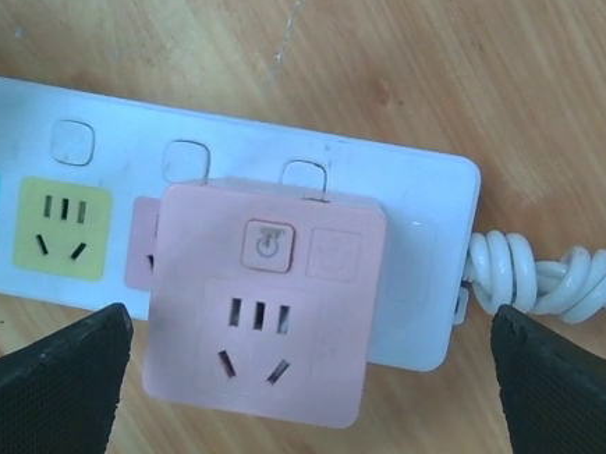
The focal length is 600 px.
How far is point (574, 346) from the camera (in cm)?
11.1
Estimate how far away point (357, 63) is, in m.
0.234
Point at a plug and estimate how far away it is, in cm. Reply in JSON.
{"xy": [266, 255], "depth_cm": 15.0}
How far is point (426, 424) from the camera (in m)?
0.249
